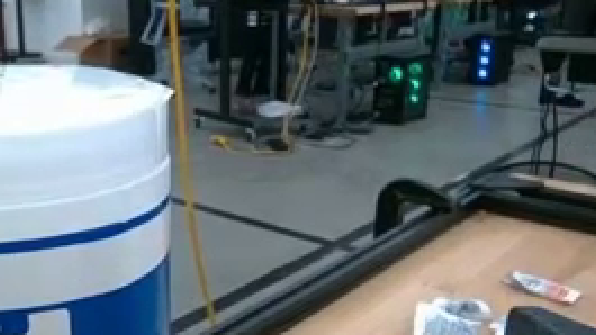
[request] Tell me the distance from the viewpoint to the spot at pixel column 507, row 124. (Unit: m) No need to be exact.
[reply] Approx. 5.1 m.
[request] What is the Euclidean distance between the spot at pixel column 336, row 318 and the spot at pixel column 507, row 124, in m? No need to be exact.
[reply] Approx. 4.8 m.
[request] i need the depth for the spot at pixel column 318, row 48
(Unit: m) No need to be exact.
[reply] Approx. 4.9 m.
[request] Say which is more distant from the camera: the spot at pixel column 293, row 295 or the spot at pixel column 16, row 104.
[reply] The spot at pixel column 293, row 295.
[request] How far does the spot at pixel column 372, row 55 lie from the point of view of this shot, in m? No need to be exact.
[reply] Approx. 5.1 m.
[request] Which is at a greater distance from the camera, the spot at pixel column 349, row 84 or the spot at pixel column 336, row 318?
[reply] The spot at pixel column 349, row 84.
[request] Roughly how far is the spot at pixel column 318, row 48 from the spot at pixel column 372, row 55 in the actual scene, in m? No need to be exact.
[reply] Approx. 0.4 m.
